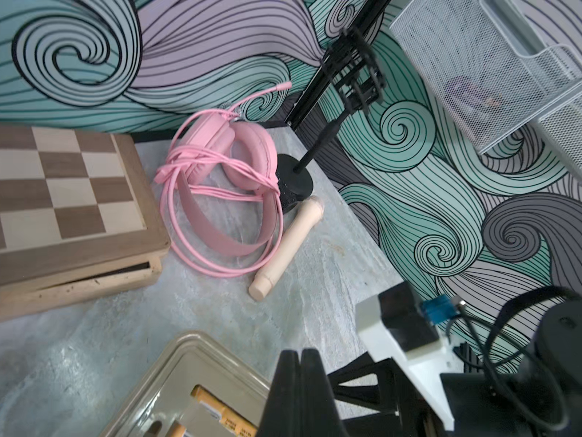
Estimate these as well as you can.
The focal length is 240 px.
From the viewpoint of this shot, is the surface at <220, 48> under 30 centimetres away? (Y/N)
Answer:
N
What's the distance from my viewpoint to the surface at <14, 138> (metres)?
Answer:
The surface at <14, 138> lies at roughly 0.228 metres from the camera.
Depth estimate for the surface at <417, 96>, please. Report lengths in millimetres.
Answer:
The surface at <417, 96> appears at a camera distance of 524 millimetres.
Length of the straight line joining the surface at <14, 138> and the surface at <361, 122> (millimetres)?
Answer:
Straight-line distance, the surface at <14, 138> to the surface at <361, 122>: 585 millimetres.
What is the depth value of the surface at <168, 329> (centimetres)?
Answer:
The depth of the surface at <168, 329> is 26.4 centimetres.
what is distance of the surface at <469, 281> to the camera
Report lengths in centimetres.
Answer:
Seen from the camera, the surface at <469, 281> lies at a depth of 57.9 centimetres.
